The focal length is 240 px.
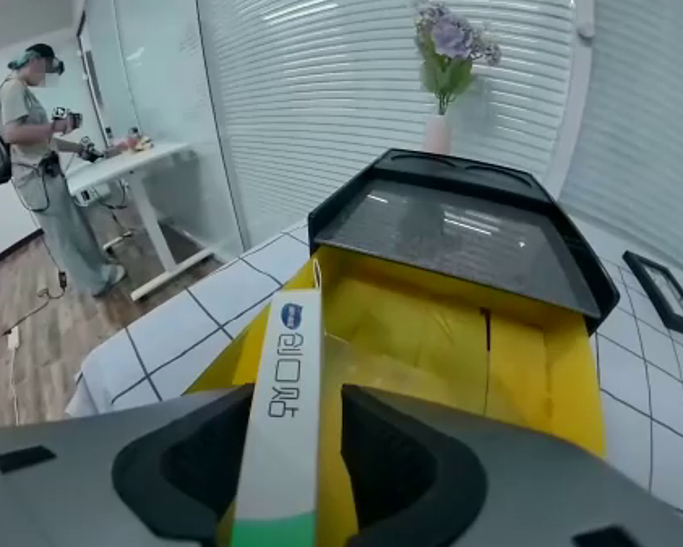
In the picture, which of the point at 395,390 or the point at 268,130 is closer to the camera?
the point at 395,390

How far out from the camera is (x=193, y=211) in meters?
1.378

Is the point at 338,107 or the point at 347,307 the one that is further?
the point at 338,107

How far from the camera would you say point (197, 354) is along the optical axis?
158 mm

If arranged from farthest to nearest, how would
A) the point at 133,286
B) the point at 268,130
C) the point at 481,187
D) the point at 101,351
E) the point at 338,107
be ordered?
the point at 133,286 → the point at 268,130 → the point at 338,107 → the point at 481,187 → the point at 101,351

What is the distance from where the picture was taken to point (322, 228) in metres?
0.178

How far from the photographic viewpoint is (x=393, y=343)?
175 mm

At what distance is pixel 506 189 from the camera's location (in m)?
0.236

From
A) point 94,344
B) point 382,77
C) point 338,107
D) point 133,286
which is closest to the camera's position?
point 382,77

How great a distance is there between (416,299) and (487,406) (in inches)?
3.84

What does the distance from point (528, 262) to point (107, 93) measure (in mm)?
3029

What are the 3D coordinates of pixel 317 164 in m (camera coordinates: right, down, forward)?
(-0.068, -0.333, 0.708)

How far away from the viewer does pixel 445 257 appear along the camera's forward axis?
167mm

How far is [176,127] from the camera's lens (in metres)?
1.000

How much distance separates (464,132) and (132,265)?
1.999 m

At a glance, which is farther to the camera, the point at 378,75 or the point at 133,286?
the point at 133,286

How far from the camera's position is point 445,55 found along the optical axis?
290mm

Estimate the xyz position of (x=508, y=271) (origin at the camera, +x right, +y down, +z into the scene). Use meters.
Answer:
(0.116, -0.001, 0.158)

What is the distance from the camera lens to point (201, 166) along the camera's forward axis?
105.7 cm

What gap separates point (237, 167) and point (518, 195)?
39.64 inches

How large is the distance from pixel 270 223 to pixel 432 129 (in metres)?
0.762

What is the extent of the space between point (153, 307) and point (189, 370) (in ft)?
4.471

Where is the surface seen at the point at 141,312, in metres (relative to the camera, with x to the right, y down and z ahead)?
(-1.101, 0.229, 1.086)
